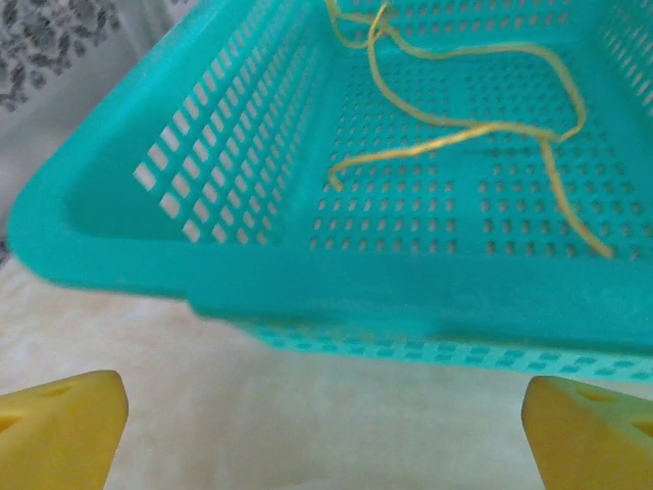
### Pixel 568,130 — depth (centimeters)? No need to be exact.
24 cm

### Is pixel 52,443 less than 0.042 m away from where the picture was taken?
no

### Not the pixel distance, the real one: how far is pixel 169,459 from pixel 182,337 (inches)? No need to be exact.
2 in

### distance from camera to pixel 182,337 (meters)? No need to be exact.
0.19 m

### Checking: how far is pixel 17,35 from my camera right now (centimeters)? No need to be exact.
32 cm

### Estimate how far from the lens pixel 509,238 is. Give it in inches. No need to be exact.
8 in

